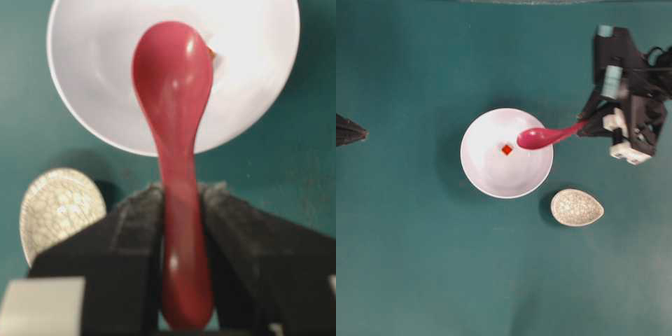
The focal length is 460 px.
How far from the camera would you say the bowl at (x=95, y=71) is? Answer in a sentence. The range from the camera to the bowl at (x=95, y=71) is 12.5 inches.
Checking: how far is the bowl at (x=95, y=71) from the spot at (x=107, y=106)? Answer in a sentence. A string stretched from the bowl at (x=95, y=71) to the spot at (x=107, y=106) would measure 1.2 inches.
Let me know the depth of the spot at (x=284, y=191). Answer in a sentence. Seen from the camera, the spot at (x=284, y=191) lies at a depth of 12.7 inches.
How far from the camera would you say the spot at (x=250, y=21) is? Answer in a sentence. In this image, the depth of the spot at (x=250, y=21) is roughly 12.1 inches.
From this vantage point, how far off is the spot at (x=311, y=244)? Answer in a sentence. The spot at (x=311, y=244) sits 3.6 inches from the camera.
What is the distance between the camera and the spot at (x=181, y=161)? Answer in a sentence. The spot at (x=181, y=161) is at a depth of 6.2 inches.
